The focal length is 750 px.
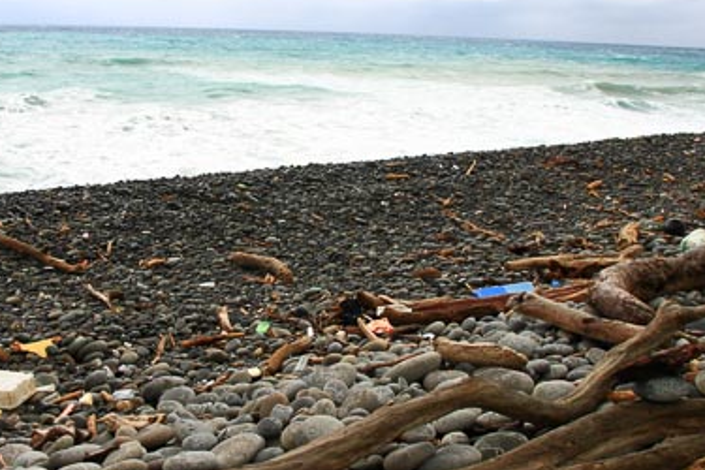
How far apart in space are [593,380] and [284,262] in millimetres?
3526

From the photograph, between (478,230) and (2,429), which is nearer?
(2,429)

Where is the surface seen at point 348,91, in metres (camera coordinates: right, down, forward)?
(-0.13, -4.08, 21.33)

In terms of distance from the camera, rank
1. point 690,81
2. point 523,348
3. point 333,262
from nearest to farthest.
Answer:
point 523,348, point 333,262, point 690,81

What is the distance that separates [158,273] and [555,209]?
3.86 metres

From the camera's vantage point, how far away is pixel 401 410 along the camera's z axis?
2.25 meters

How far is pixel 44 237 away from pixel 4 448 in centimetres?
333

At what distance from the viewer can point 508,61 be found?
43.7 m

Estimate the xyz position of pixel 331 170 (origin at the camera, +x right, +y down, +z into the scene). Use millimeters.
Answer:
(-248, -749, 8668)

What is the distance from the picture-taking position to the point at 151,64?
2741 centimetres

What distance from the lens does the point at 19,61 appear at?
25981 mm

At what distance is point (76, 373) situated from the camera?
390 centimetres

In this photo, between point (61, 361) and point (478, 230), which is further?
point (478, 230)

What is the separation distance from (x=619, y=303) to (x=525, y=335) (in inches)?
16.7

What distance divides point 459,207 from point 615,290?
385 centimetres

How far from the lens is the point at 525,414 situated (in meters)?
2.37

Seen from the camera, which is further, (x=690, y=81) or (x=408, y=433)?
(x=690, y=81)

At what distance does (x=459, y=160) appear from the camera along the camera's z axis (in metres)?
9.29

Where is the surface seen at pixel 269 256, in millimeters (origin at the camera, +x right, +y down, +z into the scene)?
(-655, 169, 5870)

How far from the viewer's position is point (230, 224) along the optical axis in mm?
6546

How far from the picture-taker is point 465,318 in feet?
13.5

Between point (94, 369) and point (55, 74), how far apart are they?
66.5ft

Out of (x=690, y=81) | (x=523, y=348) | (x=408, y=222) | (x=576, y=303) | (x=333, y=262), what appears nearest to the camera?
(x=523, y=348)
